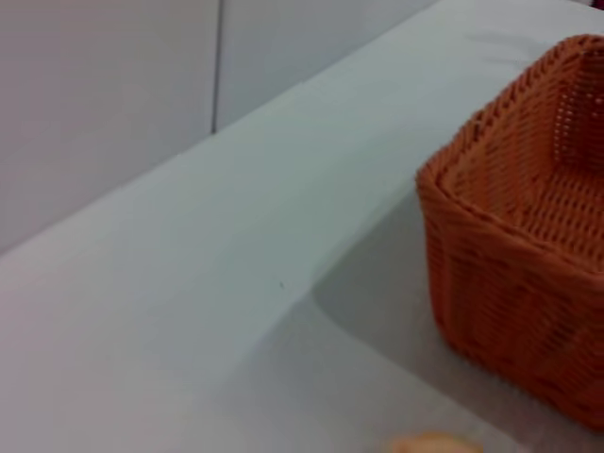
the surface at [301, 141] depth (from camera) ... 61 cm.
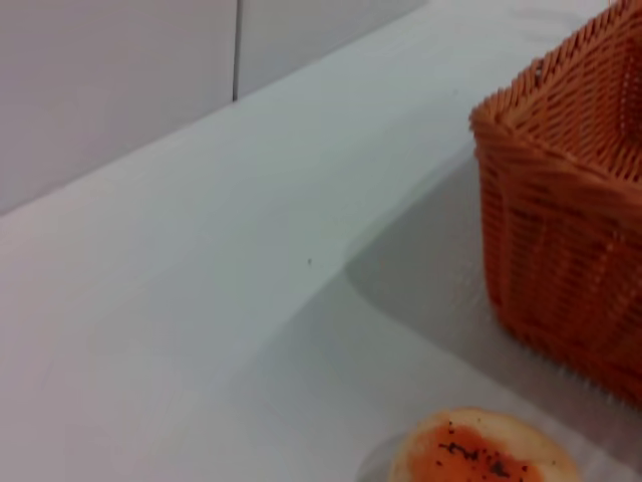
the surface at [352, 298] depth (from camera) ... 39 cm.
